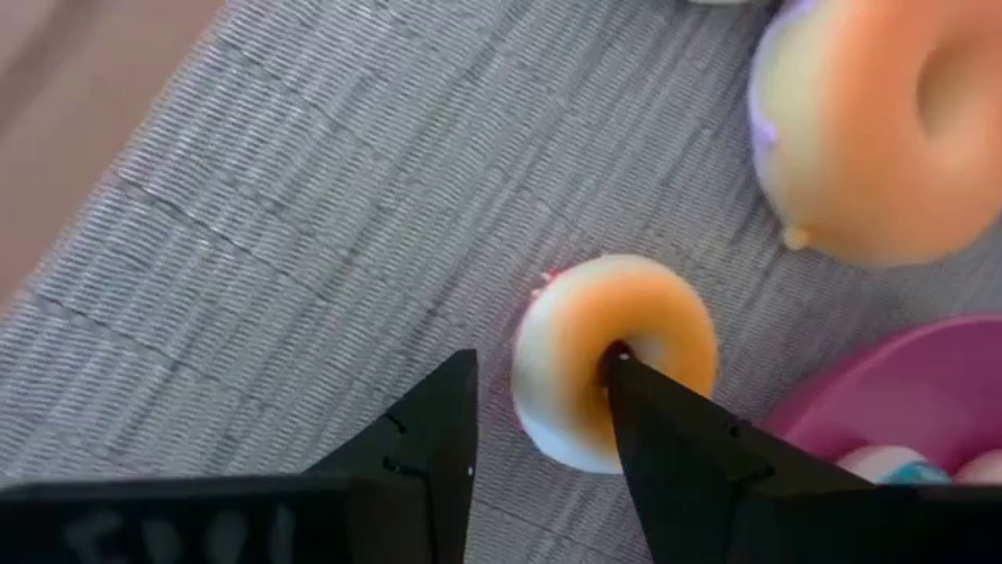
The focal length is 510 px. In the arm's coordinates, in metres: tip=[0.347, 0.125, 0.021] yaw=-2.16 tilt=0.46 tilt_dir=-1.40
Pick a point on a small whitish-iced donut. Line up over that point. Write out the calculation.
Small whitish-iced donut: at (612, 361)
Where the gripper would land: (552, 374)
Error right in the image ≈ 0.011 m
Error up in the image ≈ 0.004 m
Image right, in the arm's axes = (cos(yaw), sin(yaw)) = (cos(-2.16), sin(-2.16)) = (-0.556, -0.831)
Image up, in the arm's axes = (-sin(yaw), cos(yaw)) = (0.831, -0.556)
Move = error right × image right + error up × image up = 0.011 × (-0.556, -0.831) + 0.004 × (0.831, -0.556) = (-0.003, -0.011) m
Target = tip + move = (0.347, 0.125) + (-0.003, -0.011) = (0.344, 0.114) m
Length of the move = √((-0.003)² + (-0.011)²) = 0.011 m
Lined up already (within 0.02 m)? 0.011 < 0.02, so yes
